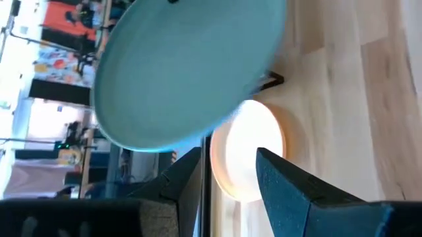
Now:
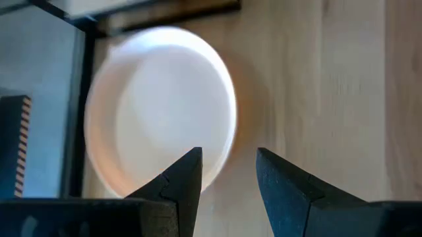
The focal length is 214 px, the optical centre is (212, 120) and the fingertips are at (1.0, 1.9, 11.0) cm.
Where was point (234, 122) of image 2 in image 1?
[282, 151]
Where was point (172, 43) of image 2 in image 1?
[247, 107]
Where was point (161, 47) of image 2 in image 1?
[242, 110]
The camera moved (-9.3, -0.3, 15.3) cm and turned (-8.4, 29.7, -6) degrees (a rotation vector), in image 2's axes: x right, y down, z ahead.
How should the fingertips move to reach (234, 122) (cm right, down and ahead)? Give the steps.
In image 1: (282, 151)
Lens distortion: small
Corrected for the turn = (282, 151) rotated by (8.4, -29.7, 6) degrees = (166, 119)
Disparity in x = 166 - 234 = -68 px
Pixels from centre = 166 - 212 = -46 px
Depth = (focal length × move right - pixels from centre × move ahead) / disparity = (214 × (-9.3) - (-46) × 15.3) / (-68) = (-1990.2 - (-703.8)) / (-68) = -1286.4 / (-68) = 18.9 cm
Right of the camera = (x - centre x) × depth / focal length = (234 - 212) × 18.9 / 214 = 1.9 cm
Down from the camera = (y - centre y) × depth / focal length = (122 - 120) × 18.9 / 214 = 0.2 cm
Offset = (right, down, depth) - fingertips = (1.9, 0.2, 18.9) - (1.0, 1.9, 11.0) = (0.9, -1.7, 7.9) cm
If I closed now, would that point be between the fingertips? no
